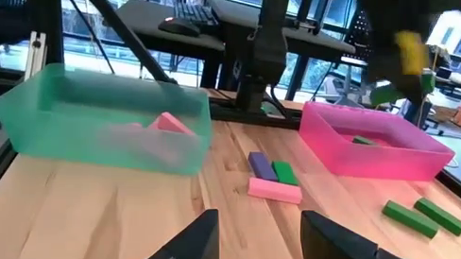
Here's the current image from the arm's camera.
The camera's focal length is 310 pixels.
<question>If you push the green block at pixel (412, 219) sideways from its right side, as seen from the camera, does it move toward the gripper or away from the gripper?</question>
<answer>toward the gripper</answer>
<question>For someone facing the camera, would it be right to tell them the green block at pixel (412, 219) is on their right compared to the purple block at pixel (258, 161)?</question>
<answer>no</answer>
